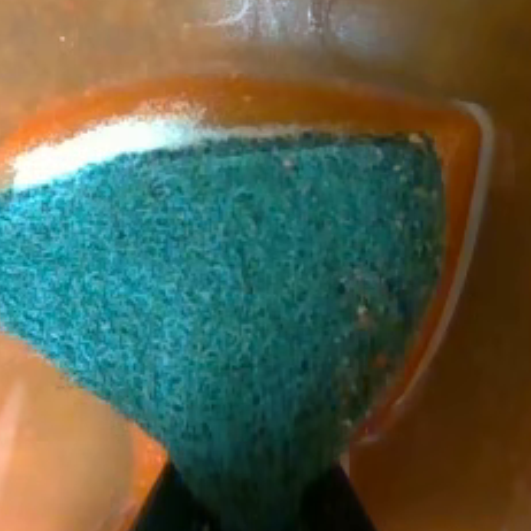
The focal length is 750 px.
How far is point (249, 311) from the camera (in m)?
0.07
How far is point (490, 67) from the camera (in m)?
0.08
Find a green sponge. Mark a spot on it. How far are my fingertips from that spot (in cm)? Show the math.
Where the fingertips would meet: pixel (249, 463), depth ≈ 9.5 cm
Green sponge: pixel (214, 270), depth ≈ 7.5 cm
Ahead = object depth - fingertip depth = 7.5 - 9.5 = -2.0 cm
Right of the fingertips ≈ -0.3 cm
Down from the fingertips ≈ -2.7 cm
Distance = √(ahead² + right² + down²) = √((-2.0)² + (-0.3)² + (-2.7)²) = 3.4 cm
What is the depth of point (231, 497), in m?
0.07
